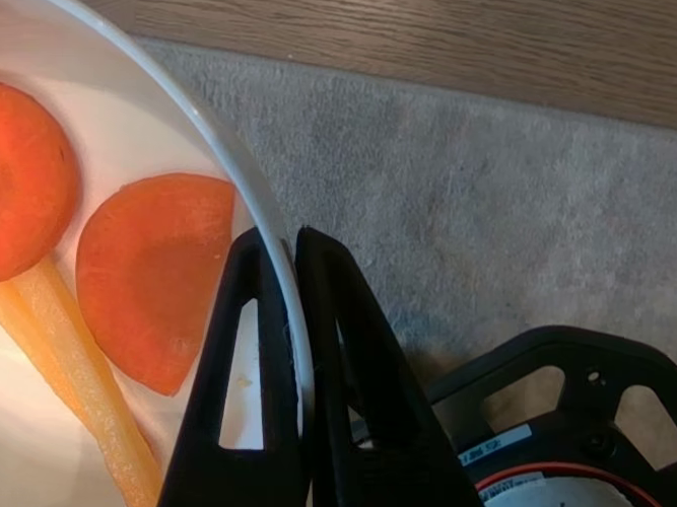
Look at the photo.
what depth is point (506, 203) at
753 mm
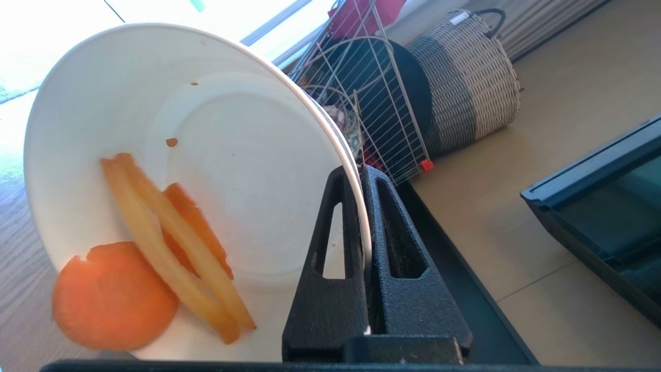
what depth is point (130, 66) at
106 mm
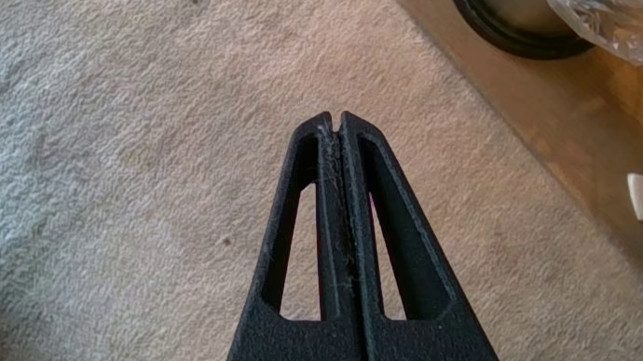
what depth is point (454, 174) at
711 mm
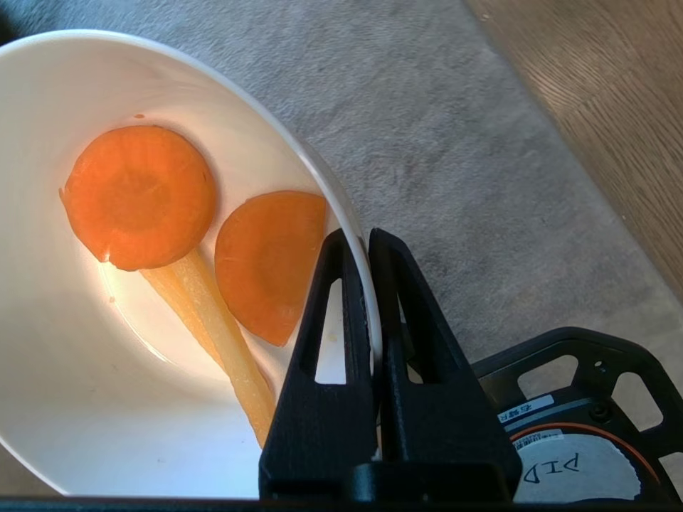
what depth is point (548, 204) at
476 mm
